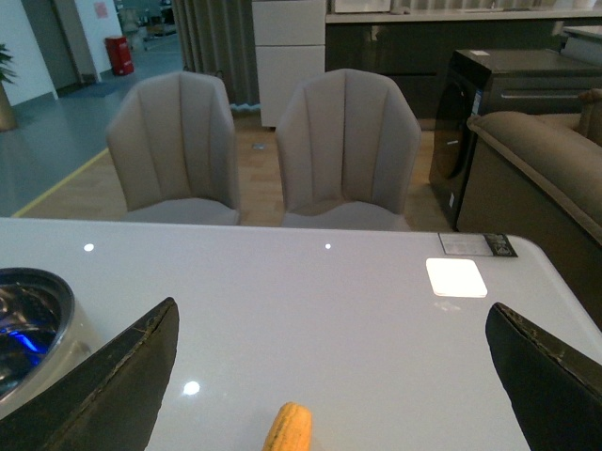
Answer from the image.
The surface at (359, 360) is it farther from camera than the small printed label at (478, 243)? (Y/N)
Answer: N
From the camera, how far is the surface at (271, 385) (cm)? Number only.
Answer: 47
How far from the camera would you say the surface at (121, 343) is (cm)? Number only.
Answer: 8
